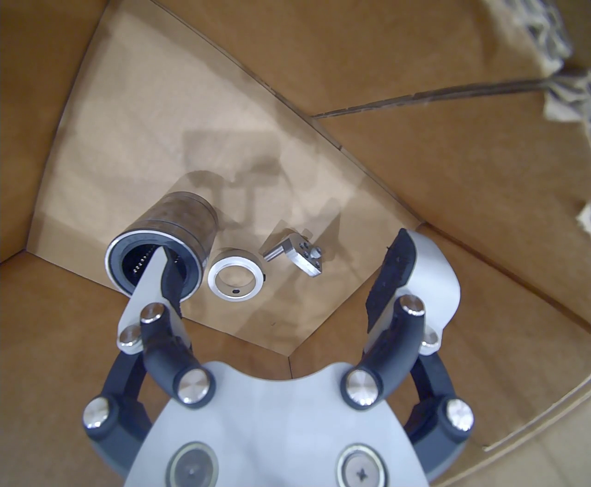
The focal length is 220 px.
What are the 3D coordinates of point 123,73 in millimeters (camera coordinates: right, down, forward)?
(-105, -106, 135)

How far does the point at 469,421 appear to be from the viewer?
6.0 cm

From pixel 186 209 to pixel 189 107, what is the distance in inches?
2.78

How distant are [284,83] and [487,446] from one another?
0.748 feet

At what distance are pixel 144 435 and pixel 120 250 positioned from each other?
8.8 centimetres

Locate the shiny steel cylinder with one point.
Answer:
(184, 217)

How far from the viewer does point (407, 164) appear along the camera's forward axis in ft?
0.340

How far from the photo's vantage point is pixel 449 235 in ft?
0.568

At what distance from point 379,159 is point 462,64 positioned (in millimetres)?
101

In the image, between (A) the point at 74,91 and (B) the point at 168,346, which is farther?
(A) the point at 74,91

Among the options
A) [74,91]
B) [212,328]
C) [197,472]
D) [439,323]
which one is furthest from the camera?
[212,328]

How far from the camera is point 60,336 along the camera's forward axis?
14.9cm

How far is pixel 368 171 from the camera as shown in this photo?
0.589 feet

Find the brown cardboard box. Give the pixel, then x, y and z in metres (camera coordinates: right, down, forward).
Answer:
(437, 152), at (0.052, -0.028, 0.072)

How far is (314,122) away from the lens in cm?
15.9

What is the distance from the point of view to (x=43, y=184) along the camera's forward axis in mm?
157

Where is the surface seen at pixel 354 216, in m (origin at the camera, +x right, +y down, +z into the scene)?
(0.062, -0.017, 0.196)

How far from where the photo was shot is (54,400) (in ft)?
0.397

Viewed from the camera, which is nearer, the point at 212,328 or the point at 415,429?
the point at 415,429
